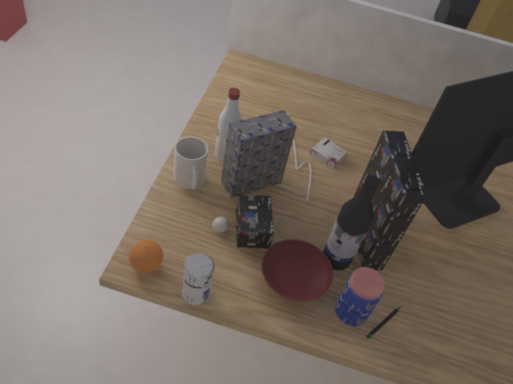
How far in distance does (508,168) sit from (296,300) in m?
0.901

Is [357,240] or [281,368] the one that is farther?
[281,368]

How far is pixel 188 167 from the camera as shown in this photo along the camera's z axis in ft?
4.554

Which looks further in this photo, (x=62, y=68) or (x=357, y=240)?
(x=62, y=68)

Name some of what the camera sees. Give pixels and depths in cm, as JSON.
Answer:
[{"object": "bottle", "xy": [224, 120], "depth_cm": 143.1}, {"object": "monitor", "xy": [466, 148], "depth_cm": 134.7}]

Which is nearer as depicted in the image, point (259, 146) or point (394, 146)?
point (394, 146)

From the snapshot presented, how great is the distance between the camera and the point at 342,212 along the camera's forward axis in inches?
48.35

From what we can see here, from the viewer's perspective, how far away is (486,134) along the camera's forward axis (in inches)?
52.74

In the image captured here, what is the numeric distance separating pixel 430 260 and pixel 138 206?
1.257 metres

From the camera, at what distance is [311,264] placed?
1.341 meters

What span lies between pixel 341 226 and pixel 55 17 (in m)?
2.430

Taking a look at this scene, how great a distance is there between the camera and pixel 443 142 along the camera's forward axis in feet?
4.166

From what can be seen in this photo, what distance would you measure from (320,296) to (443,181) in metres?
0.479

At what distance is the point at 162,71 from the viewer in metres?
2.830

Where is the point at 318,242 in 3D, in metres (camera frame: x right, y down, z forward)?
(0.161, 0.132, 1.400)

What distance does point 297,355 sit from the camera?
191.5cm

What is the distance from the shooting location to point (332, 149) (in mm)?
1600

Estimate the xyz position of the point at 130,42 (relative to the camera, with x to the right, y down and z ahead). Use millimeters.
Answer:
(-690, -821, 2954)
